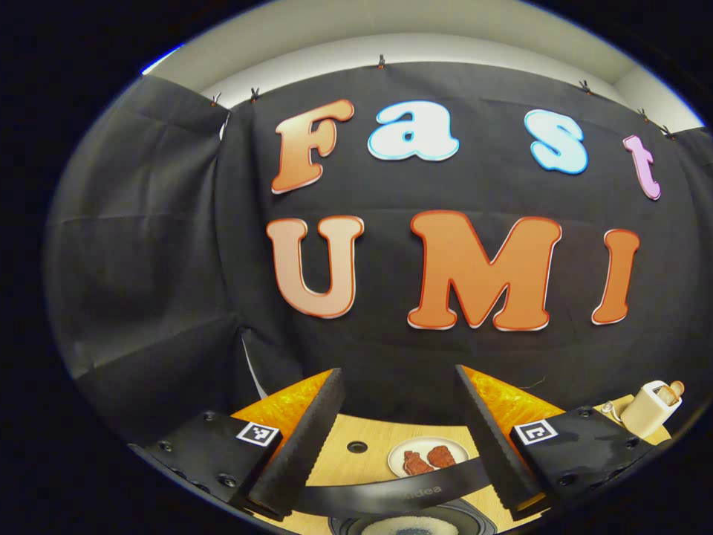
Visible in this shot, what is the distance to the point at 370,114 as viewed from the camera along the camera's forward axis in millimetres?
558

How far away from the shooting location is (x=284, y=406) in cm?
10.0

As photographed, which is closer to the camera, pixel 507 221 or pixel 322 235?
pixel 507 221

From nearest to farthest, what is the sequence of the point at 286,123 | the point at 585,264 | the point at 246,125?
the point at 585,264
the point at 286,123
the point at 246,125

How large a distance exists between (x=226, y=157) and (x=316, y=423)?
1.01 metres

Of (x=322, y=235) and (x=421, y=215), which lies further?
(x=322, y=235)

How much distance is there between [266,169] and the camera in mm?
700

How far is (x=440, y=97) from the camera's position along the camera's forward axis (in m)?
0.49

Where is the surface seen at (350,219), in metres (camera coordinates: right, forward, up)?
(-0.018, 0.596, 0.139)

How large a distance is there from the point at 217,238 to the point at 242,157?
0.35m

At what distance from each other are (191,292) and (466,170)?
896 millimetres

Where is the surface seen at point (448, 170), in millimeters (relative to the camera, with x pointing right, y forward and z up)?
(215, 504, 273)

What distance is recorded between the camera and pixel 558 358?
42.8 centimetres

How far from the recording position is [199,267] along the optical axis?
686 mm

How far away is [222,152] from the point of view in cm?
74.2

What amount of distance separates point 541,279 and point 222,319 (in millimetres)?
990

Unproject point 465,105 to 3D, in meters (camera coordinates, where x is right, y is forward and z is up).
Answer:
(0.278, 0.466, 0.523)

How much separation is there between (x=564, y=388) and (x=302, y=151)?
3.803 ft

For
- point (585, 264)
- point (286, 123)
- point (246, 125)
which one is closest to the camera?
point (585, 264)

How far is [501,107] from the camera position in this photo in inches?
16.86

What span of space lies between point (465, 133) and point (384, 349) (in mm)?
699

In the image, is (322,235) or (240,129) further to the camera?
(240,129)

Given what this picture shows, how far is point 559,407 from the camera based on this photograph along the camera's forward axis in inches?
16.47
